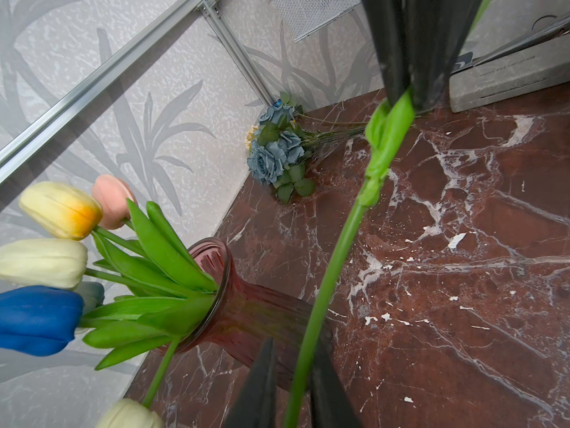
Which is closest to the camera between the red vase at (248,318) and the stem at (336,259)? stem
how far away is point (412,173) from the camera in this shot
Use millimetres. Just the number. 413
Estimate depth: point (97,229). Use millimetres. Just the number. 190
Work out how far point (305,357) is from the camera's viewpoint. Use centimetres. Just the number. 8.2
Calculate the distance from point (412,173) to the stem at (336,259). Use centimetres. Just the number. 39.5
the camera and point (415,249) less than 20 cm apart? No.
